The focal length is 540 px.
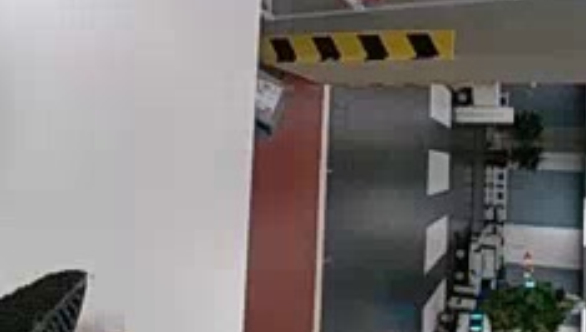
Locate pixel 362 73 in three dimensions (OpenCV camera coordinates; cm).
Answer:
(31.7, -41.9, 242.0)

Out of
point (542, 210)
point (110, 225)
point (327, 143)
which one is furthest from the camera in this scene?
point (542, 210)

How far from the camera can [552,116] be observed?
1325.3cm

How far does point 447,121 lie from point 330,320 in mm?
5253

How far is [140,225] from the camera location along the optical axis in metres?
0.35

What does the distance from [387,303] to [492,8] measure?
3428 mm

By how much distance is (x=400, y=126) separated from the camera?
503.2 cm

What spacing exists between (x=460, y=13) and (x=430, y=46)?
0.15 metres

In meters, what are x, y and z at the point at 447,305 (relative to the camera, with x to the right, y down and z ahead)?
(2.350, 2.111, 8.300)

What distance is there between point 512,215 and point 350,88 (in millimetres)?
11558

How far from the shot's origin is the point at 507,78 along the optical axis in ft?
7.90

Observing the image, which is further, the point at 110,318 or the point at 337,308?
the point at 337,308

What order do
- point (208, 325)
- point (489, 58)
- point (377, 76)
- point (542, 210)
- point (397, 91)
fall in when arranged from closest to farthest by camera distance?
point (208, 325)
point (489, 58)
point (377, 76)
point (397, 91)
point (542, 210)

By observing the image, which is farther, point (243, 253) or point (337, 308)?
point (337, 308)

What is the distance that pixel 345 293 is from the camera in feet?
12.14

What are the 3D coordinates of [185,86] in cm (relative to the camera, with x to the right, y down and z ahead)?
(-7.6, -5.7, 38.2)

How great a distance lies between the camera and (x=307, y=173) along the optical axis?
2995 mm

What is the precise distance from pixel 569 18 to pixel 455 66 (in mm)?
487

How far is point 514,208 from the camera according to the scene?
13.77m

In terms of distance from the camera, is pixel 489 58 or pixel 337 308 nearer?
pixel 489 58

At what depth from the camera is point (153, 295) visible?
36.6cm

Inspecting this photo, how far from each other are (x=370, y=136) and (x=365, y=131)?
0.16 metres

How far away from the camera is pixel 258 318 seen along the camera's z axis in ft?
8.45
